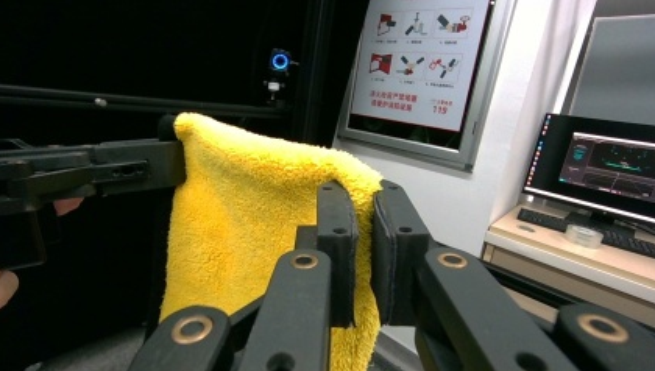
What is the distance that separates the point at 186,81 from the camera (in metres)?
1.094

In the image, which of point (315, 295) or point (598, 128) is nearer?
point (315, 295)

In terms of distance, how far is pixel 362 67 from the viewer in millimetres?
1456

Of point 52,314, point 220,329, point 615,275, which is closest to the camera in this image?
point 220,329

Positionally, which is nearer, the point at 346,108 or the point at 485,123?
the point at 485,123

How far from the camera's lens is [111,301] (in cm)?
132.6

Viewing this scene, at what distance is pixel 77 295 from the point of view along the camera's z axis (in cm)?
121.3

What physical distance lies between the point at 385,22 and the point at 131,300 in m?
1.540

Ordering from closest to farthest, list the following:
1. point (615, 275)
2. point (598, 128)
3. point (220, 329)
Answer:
point (220, 329) → point (615, 275) → point (598, 128)

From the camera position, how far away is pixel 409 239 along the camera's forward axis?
80mm

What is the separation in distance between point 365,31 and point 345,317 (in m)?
1.514

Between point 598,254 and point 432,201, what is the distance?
54.5 centimetres

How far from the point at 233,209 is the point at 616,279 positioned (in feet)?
4.059

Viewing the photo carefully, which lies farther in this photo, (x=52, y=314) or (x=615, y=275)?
(x=52, y=314)

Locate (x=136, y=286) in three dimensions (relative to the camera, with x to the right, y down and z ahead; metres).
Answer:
(-0.787, 0.415, 1.386)

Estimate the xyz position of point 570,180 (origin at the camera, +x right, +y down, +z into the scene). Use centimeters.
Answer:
(99.9, -2.3, 138.8)

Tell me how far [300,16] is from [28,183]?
1.367m

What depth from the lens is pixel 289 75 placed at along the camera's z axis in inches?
52.39

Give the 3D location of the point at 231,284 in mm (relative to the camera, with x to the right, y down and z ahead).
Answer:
(-49, 51, 173)

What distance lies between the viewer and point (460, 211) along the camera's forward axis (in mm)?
1270

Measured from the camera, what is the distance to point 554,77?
54.10 inches

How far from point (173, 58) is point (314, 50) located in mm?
494

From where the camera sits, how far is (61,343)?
4.038ft
